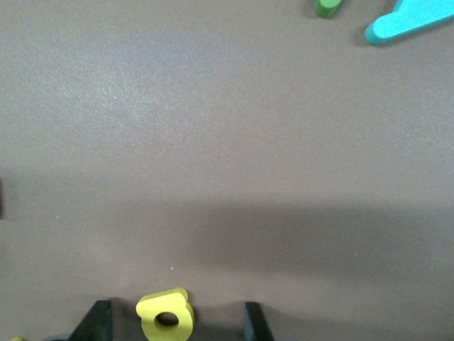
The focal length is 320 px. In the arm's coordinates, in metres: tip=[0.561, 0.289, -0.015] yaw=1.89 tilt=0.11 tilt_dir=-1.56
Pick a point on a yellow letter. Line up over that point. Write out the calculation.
Yellow letter: pixel (167, 318)
Going straight down, the gripper lands at: (178, 317)
Error right in the image ≈ -0.004 m
Error up in the image ≈ 0.003 m
Image right, in the arm's axes = (cos(yaw), sin(yaw)) = (cos(1.89), sin(1.89)) = (-0.314, 0.949)
Image up, in the arm's axes = (-sin(yaw), cos(yaw)) = (-0.949, -0.314)
Move = error right × image right + error up × image up = -0.004 × (-0.314, 0.949) + 0.003 × (-0.949, -0.314) = (-0.002, -0.005) m
Goal = tip + move = (0.561, 0.289) + (-0.002, -0.005) = (0.559, 0.284) m
Length of the move = √((-0.002)² + (-0.005)²) = 0.005 m
Lined up already (within 0.02 m)? 0.005 < 0.02, so yes
